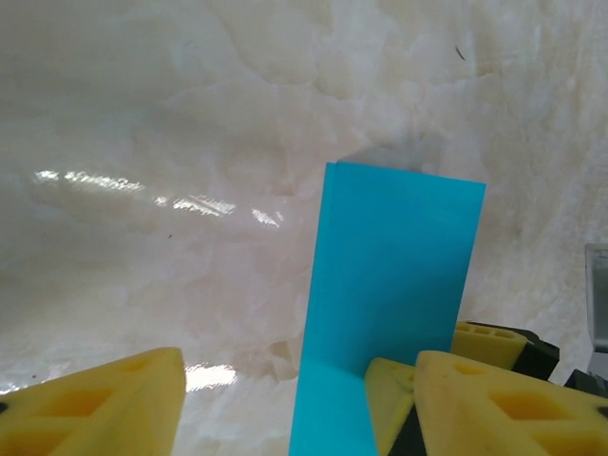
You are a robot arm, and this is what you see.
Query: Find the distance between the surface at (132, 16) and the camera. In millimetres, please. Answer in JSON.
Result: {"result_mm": 105}
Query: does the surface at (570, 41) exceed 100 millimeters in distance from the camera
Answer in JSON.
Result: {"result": true}
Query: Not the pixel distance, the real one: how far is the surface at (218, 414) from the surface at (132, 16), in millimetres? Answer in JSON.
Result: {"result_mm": 145}
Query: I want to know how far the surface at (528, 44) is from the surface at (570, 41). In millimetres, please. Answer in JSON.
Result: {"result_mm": 74}
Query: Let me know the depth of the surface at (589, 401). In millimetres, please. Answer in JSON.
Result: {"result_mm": 65}
